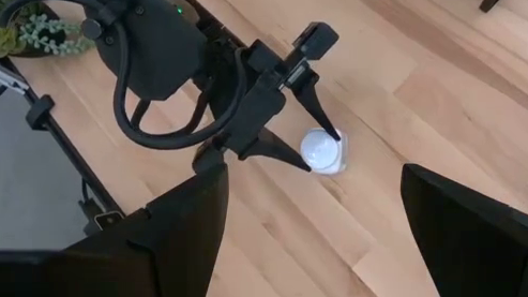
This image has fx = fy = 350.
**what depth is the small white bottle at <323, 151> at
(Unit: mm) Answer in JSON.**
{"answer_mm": 350}

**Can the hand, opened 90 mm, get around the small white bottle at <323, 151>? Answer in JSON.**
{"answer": true}

